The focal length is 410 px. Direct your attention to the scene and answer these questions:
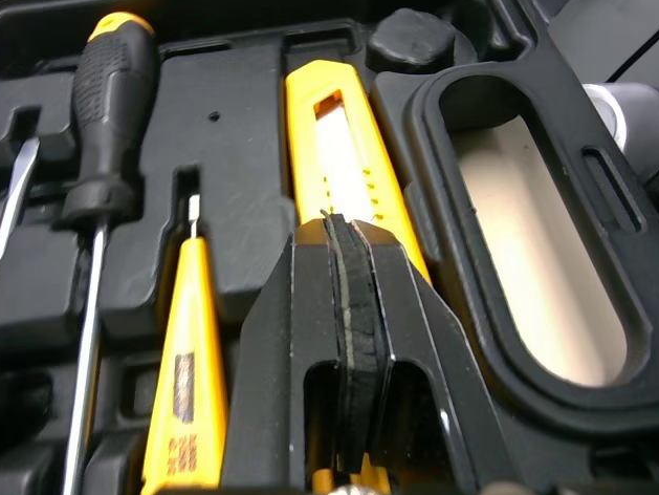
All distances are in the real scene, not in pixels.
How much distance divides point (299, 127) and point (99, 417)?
9.4 cm

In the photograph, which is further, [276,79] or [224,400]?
[276,79]

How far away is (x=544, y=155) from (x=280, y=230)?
73mm

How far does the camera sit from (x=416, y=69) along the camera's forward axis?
0.450 ft

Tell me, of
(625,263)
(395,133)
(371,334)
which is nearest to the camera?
(371,334)

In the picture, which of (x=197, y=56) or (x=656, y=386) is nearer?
(x=656, y=386)

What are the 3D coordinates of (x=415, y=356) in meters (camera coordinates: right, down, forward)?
(0.012, 0.015, 0.058)

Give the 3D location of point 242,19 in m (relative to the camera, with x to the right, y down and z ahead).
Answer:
(-0.033, -0.086, 0.153)

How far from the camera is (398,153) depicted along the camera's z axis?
4.55 inches

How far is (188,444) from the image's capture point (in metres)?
0.085

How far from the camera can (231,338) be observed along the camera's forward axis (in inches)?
4.12

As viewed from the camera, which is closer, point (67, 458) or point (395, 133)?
point (67, 458)

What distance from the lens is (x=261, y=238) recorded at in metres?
0.105

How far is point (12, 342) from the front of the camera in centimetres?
10.1

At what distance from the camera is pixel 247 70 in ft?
0.436

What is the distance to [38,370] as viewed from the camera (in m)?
0.105

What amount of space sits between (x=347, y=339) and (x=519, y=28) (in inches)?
4.67

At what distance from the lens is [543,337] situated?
0.365 ft

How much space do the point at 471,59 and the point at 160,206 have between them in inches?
4.64

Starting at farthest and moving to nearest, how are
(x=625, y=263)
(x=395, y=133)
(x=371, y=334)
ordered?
1. (x=395, y=133)
2. (x=625, y=263)
3. (x=371, y=334)

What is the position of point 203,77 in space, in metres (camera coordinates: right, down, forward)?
(-0.041, -0.055, 0.132)

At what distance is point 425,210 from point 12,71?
154 millimetres

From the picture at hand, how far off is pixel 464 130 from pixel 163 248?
10.2cm
